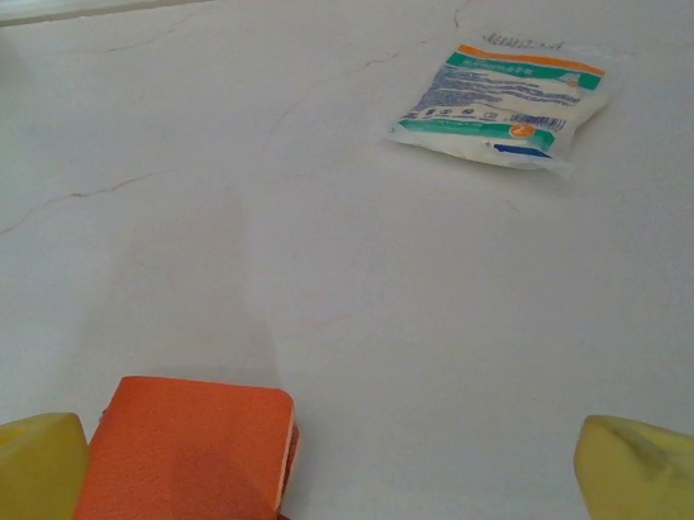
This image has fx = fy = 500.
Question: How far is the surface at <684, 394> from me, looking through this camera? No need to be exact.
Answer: The depth is 16 centimetres.

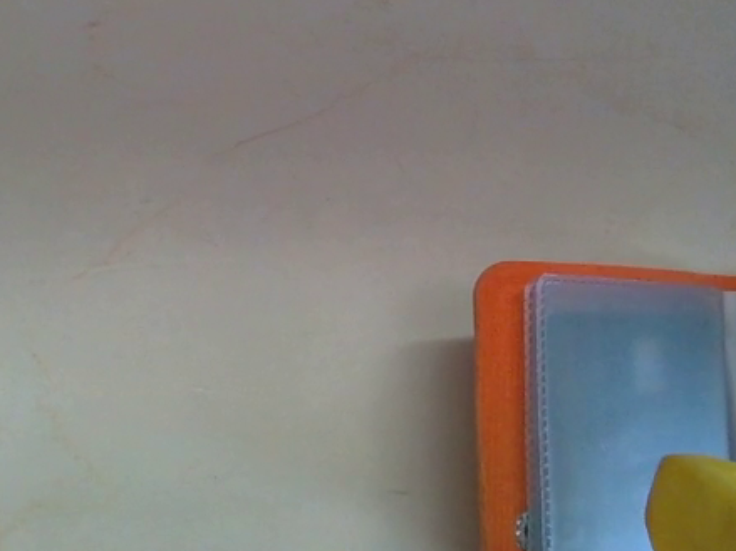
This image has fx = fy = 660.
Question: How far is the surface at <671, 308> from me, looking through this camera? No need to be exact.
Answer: The depth is 15 centimetres.

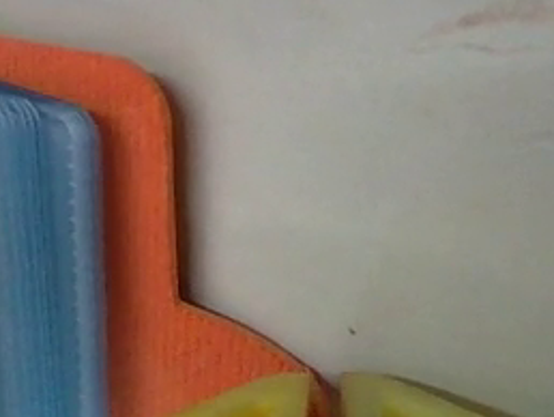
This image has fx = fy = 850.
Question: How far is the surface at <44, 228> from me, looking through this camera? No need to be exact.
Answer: The depth is 10 centimetres.

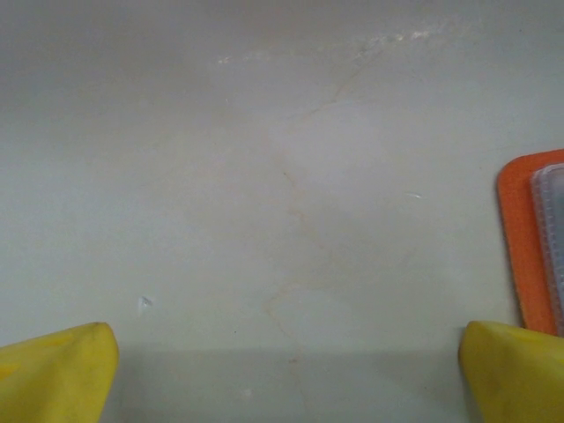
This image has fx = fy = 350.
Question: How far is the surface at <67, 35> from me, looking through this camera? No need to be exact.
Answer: The depth is 12 centimetres.

